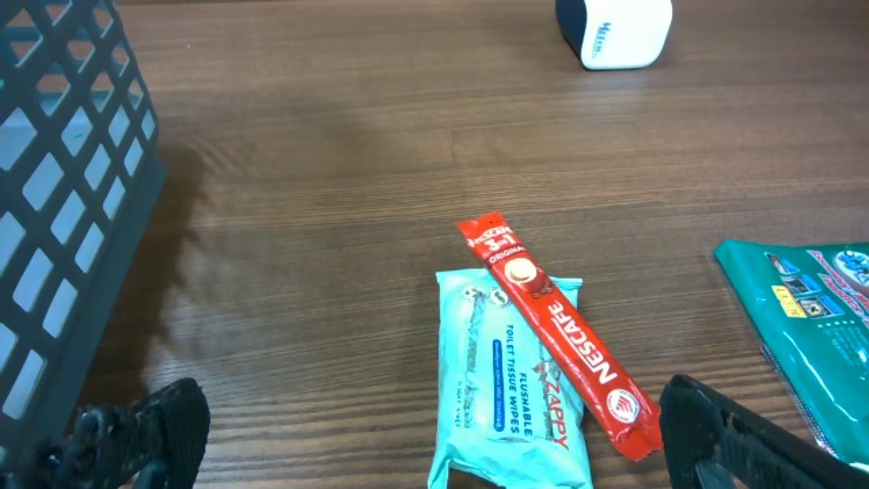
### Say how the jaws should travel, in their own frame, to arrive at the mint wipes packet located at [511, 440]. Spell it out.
Right by three centimetres, then down by nine centimetres, then forward by six centimetres.

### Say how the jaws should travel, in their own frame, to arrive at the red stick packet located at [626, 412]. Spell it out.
Right by nine centimetres, then down by eight centimetres, then forward by seven centimetres.

